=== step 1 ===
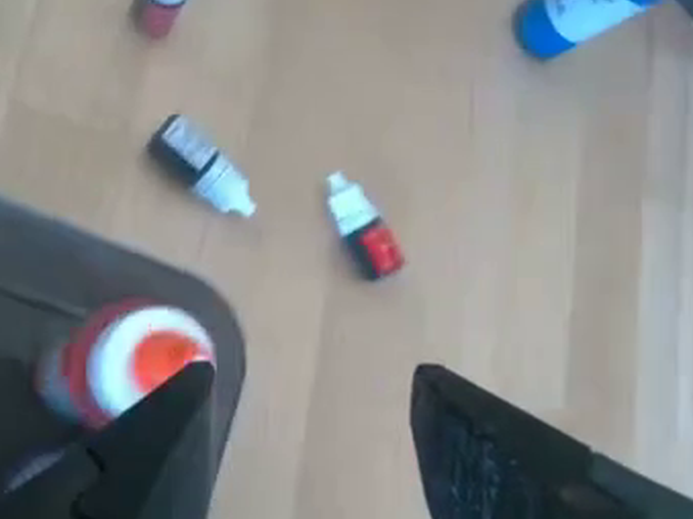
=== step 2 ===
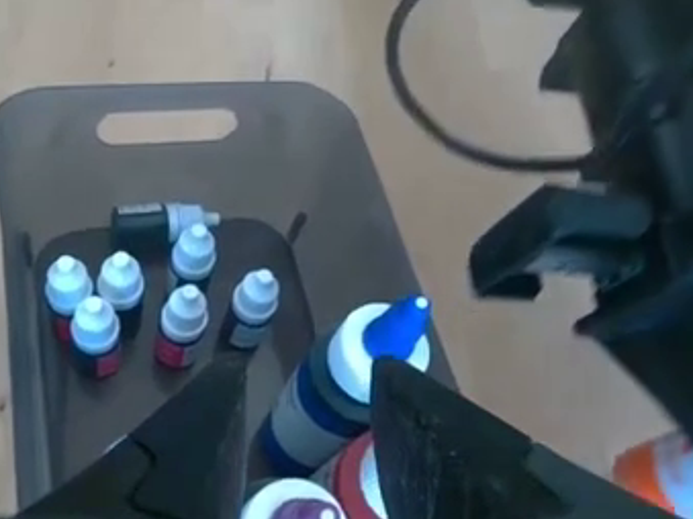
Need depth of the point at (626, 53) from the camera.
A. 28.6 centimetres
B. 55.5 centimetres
A
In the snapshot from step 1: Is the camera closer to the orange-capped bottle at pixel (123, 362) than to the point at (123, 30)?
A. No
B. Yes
B
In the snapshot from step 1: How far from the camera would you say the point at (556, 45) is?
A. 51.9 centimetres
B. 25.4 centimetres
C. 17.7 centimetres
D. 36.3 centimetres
D
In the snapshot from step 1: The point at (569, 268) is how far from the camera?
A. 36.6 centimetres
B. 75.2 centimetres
A
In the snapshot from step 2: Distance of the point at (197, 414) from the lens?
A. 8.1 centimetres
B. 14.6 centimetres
A
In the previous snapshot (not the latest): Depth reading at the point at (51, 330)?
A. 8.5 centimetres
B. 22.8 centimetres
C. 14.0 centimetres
B
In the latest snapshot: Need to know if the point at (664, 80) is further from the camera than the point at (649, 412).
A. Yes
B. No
B
